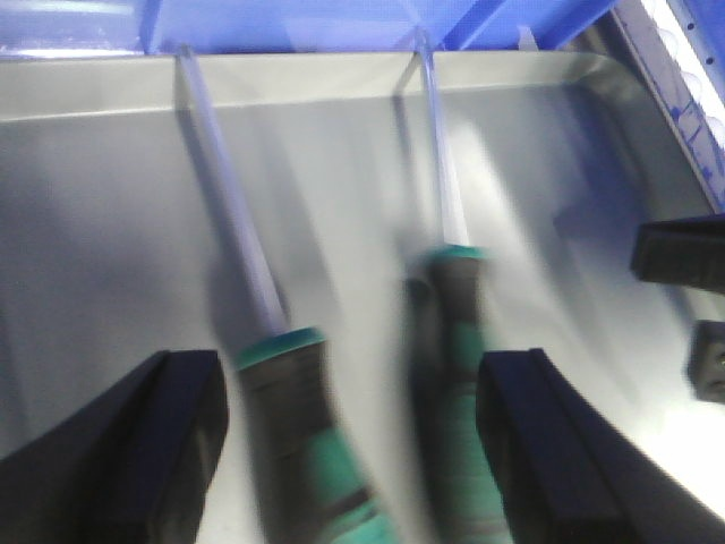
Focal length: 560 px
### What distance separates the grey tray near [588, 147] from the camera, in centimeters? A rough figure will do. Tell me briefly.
The grey tray near [588, 147] appears at a camera distance of 30cm.

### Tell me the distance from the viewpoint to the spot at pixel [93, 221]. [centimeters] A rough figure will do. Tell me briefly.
From where the picture was taken, the spot at pixel [93, 221] is about 17cm away.

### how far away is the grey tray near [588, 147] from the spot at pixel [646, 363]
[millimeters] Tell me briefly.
Straight-line distance, the spot at pixel [646, 363] to the grey tray near [588, 147]: 113mm.

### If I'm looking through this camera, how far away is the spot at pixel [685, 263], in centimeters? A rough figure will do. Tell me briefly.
Seen from the camera, the spot at pixel [685, 263] lies at a depth of 22cm.

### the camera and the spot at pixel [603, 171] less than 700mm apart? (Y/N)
Y

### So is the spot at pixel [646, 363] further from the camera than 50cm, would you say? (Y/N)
N

